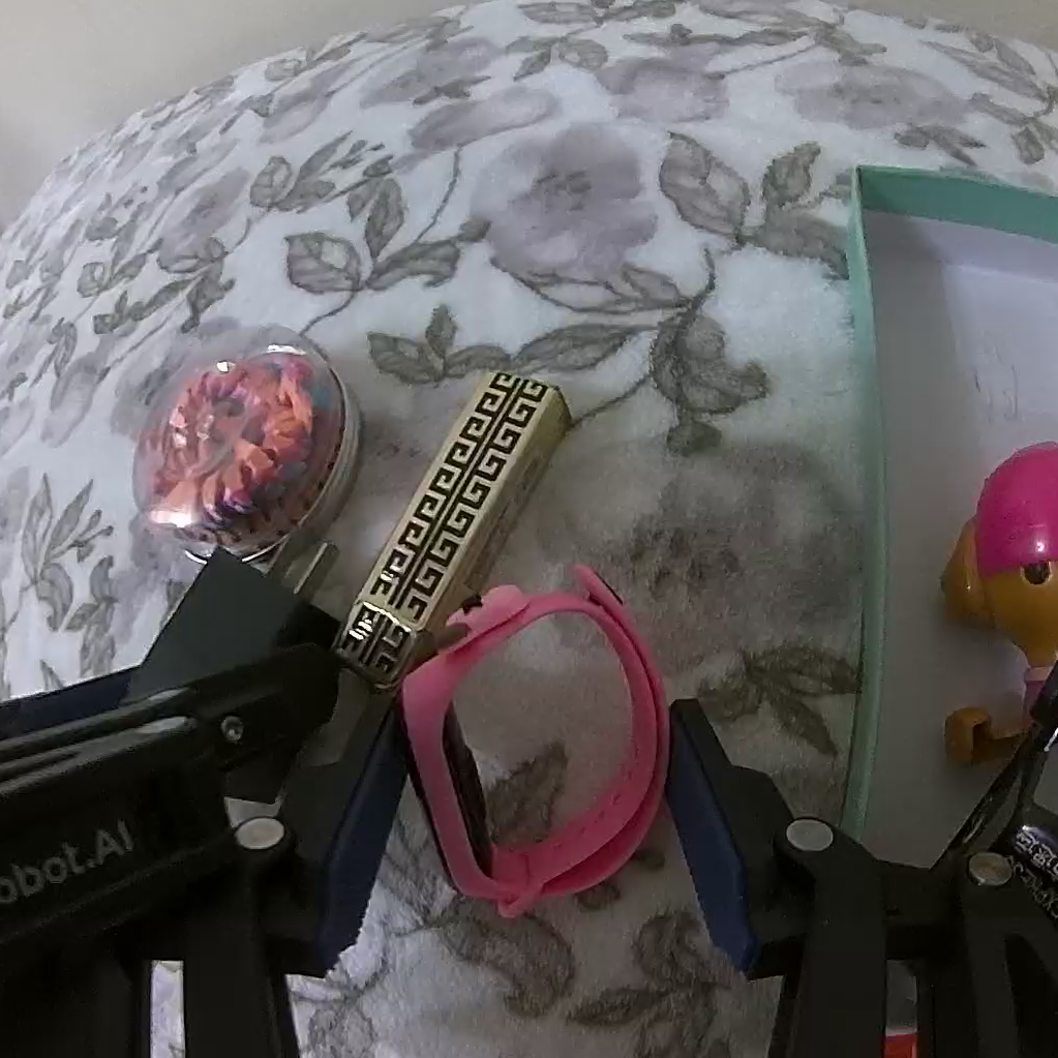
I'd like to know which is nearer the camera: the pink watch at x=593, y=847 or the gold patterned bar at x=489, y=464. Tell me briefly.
Closer: the pink watch
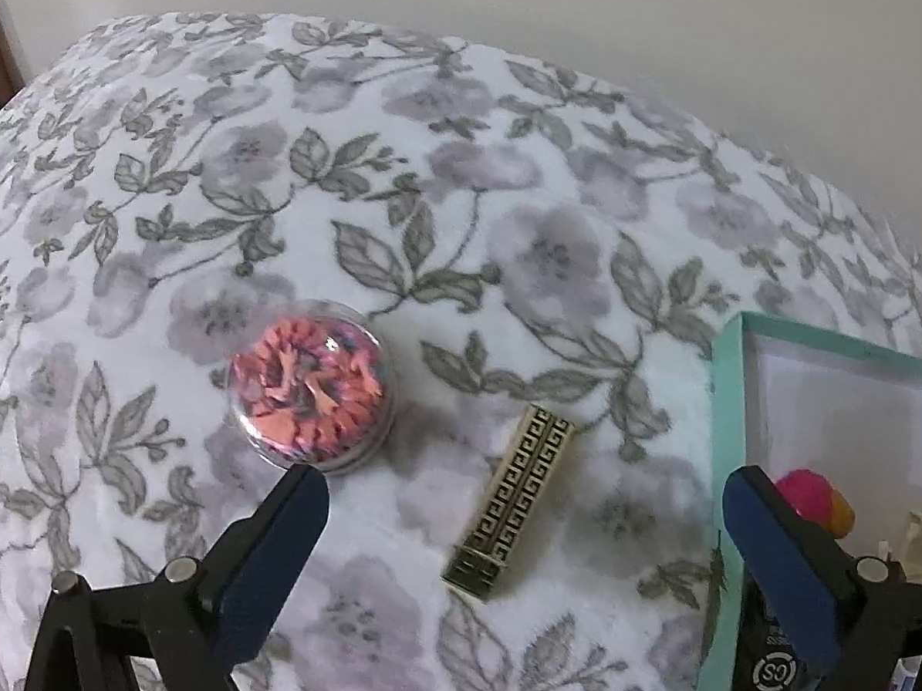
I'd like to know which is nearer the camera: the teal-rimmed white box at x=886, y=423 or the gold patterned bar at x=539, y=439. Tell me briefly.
Closer: the gold patterned bar
